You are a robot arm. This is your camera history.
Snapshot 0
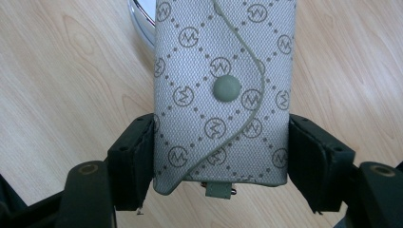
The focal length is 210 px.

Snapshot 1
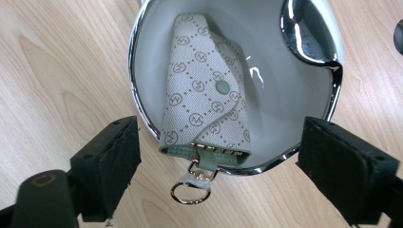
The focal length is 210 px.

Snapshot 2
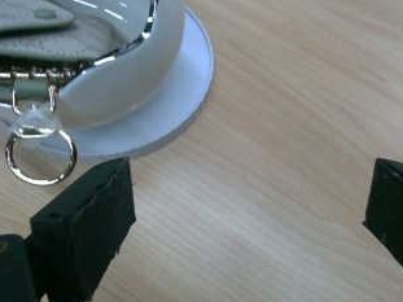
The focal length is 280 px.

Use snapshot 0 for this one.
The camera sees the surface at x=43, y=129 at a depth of 20.2 cm.
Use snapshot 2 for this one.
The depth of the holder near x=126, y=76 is 13.4 cm.
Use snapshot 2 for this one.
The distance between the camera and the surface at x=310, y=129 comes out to 22.4 cm.
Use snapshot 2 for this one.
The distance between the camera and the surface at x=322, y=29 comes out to 27.1 cm.
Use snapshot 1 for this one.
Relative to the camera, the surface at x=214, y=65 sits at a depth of 14.2 cm.
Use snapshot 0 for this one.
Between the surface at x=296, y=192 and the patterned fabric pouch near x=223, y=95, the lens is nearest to the patterned fabric pouch near x=223, y=95.
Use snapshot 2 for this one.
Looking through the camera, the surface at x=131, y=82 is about 14.0 cm away.
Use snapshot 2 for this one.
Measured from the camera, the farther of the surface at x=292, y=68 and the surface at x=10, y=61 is the surface at x=292, y=68.
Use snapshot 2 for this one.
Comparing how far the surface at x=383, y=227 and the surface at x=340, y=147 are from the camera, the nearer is the surface at x=383, y=227.
